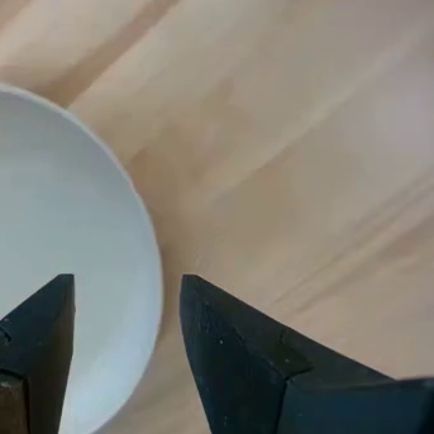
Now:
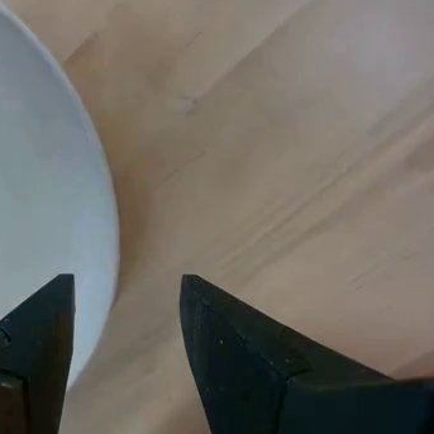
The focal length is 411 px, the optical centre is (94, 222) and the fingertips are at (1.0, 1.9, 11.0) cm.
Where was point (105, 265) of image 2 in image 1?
[150, 316]
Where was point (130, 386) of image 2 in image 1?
[165, 420]
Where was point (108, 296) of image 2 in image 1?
[151, 340]
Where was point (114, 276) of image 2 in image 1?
[158, 325]
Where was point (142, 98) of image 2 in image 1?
[185, 190]
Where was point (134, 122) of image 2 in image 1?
[178, 207]
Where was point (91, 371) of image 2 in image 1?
[131, 406]
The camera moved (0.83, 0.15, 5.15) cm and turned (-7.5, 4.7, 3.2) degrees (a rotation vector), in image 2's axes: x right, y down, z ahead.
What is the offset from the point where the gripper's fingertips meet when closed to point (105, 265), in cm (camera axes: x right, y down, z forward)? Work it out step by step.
Same point in image 1: (150, 316)
Lens distortion: small, but the parallax is too slight for a reliable depth
Estimated depth ≈ 16.7 cm
Right of the camera = (x − centre x) × depth ÷ focal length = (105 − 94) × 16.7 ÷ 411 = 0.4 cm
Down from the camera = (y − centre y) × depth ÷ focal length = (265 − 222) × 16.7 ÷ 411 = 1.7 cm
Offset = (right, down, depth) − fingertips = (0.4, 1.7, 16.7) − (1.0, 1.9, 11.0) = (-0.6, -0.2, 5.7) cm
Between the fingers? no
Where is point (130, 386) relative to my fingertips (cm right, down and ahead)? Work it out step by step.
Same point in image 1: (165, 420)
Lens distortion: small
Corrected for the turn = (165, 420) rotated by (7.5, -4.7, -3.2) degrees = (137, 353)
Disparity in y = 353 − 386 = -33 px
Pixels from centre = 353 − 222 = 131 px
Depth = (focal length × move down − pixels from centre × move ahead) ÷ disparity = (411 × 0.15 − 131 × 5.15) ÷ (-33) = (61.65 − 674.65) ÷ (-33) = -613 ÷ (-33) = 18.6 cm
Right of the camera = (x − centre x) × depth ÷ focal length = (130 − 94) × 18.6 ÷ 411 = 1.6 cm
Down from the camera = (y − centre y) × depth ÷ focal length = (386 − 222) × 18.6 ÷ 411 = 7.4 cm
Offset = (right, down, depth) − fingertips = (1.6, 7.4, 18.6) − (1.0, 1.9, 11.0) = (0.6, 5.5, 7.6) cm
Between the fingers? no
